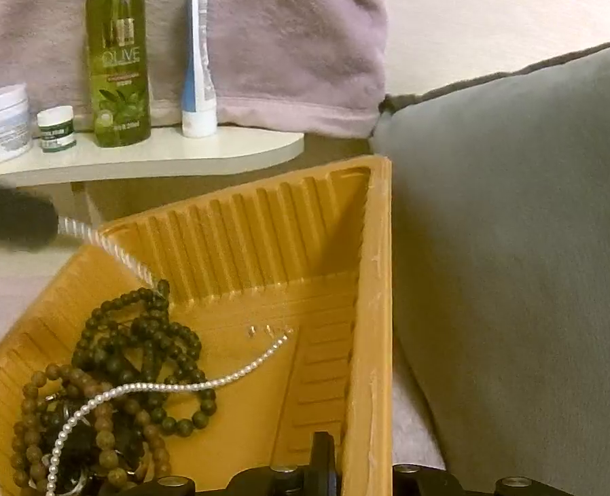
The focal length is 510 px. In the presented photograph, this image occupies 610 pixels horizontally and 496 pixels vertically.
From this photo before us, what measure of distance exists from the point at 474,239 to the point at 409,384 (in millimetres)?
99

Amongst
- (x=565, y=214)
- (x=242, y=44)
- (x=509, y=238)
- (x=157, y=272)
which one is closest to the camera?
(x=565, y=214)

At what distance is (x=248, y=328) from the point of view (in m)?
0.280

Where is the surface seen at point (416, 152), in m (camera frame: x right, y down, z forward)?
(0.067, -0.060, 0.303)

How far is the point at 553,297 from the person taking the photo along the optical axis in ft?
0.616

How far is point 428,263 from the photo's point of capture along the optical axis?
265 millimetres

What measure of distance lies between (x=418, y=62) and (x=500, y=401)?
1.067 feet

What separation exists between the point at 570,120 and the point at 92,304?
28.8 cm

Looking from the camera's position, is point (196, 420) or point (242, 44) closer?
point (196, 420)

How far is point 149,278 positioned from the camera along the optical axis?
0.340 meters

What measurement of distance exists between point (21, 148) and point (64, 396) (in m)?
0.258

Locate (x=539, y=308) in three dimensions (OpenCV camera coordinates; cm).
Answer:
(9.7, 2.3, 19.3)

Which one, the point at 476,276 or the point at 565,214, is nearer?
the point at 565,214

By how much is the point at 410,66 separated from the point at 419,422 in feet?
1.029

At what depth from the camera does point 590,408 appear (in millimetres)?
164

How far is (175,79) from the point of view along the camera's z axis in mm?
387

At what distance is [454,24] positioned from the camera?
411 mm

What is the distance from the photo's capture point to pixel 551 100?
0.218m

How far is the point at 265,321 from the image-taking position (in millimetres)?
283

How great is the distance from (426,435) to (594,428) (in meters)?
0.105

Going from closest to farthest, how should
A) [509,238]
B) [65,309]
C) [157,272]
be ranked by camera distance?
1. [509,238]
2. [65,309]
3. [157,272]

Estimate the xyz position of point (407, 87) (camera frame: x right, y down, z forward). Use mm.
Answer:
(89, -148, 437)
